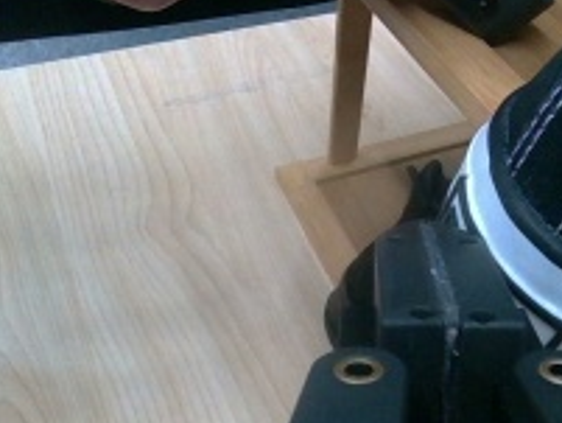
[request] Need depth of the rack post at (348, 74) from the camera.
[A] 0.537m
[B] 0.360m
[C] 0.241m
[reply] [B] 0.360m
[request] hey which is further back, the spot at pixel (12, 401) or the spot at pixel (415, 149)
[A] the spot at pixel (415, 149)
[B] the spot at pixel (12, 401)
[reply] [A] the spot at pixel (415, 149)
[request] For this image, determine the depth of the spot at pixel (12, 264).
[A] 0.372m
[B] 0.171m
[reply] [A] 0.372m
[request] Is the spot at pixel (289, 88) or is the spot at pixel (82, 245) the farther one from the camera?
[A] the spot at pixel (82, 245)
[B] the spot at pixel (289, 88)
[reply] [B] the spot at pixel (289, 88)
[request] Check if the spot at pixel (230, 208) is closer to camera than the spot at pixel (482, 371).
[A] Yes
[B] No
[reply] [B] No
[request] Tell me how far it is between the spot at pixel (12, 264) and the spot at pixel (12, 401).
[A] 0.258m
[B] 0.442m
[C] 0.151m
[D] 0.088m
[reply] [D] 0.088m
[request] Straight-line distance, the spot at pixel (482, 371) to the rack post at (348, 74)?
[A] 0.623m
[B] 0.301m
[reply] [B] 0.301m
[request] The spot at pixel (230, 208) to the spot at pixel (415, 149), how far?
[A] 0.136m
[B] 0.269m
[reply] [A] 0.136m
